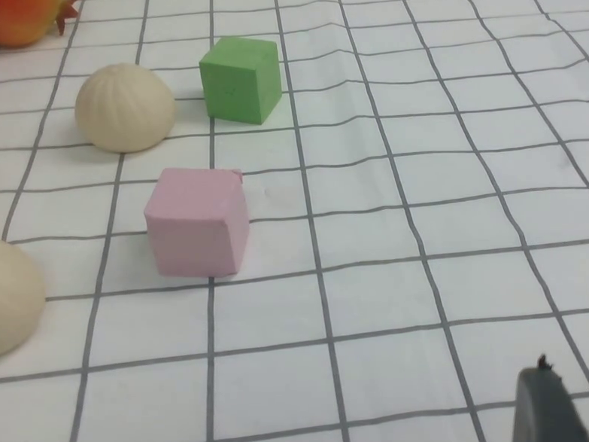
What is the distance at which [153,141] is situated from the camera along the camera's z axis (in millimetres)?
383

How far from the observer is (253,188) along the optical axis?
13.96 inches

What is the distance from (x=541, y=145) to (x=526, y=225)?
6.8 centimetres

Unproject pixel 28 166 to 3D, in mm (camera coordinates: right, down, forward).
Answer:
(-142, -29, 382)

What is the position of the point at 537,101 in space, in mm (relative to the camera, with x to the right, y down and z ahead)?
(143, -71, 397)

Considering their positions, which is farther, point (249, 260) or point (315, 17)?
point (315, 17)

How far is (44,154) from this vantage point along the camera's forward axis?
38.9 centimetres

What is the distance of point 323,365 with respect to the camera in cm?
26.6

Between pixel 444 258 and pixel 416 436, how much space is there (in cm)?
9.3

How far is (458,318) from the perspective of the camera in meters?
0.277

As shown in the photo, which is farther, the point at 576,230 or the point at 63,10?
the point at 63,10

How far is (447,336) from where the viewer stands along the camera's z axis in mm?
271

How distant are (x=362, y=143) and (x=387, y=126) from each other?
0.022m

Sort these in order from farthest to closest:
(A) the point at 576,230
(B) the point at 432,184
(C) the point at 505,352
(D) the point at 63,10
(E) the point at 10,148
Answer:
1. (D) the point at 63,10
2. (E) the point at 10,148
3. (B) the point at 432,184
4. (A) the point at 576,230
5. (C) the point at 505,352

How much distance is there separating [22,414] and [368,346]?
5.24 inches

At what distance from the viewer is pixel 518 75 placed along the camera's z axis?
1.381 ft

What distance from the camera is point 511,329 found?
0.889ft

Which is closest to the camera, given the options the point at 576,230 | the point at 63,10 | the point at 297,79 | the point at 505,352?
the point at 505,352

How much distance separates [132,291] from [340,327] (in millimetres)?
94

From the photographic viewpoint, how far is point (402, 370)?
26.0 cm

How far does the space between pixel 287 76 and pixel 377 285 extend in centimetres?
19.1

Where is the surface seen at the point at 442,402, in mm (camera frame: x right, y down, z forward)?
(55, 68, 248)
